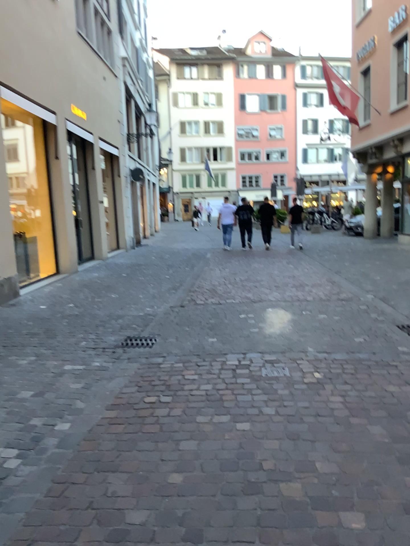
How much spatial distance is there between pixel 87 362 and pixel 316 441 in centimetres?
241

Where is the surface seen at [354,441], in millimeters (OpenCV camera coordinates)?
(838, 974, 2521)

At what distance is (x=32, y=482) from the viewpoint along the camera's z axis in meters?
2.31

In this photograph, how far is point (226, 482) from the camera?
2203 mm

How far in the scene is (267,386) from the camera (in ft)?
11.1

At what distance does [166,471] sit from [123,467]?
9.6 inches

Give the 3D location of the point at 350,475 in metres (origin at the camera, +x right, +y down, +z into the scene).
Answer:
(0.71, 1.02, 2.20)

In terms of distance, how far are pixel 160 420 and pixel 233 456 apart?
661 mm

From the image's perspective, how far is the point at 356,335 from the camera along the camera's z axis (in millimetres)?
4641

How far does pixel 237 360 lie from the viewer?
4.06m

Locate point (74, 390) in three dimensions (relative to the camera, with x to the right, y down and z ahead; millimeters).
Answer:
(-1015, 969, 3549)

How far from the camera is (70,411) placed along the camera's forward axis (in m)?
3.15

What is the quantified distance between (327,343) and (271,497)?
2.53 metres

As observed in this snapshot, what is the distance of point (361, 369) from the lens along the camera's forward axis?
12.0 ft

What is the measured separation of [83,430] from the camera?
286 cm

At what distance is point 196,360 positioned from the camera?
4.15 metres
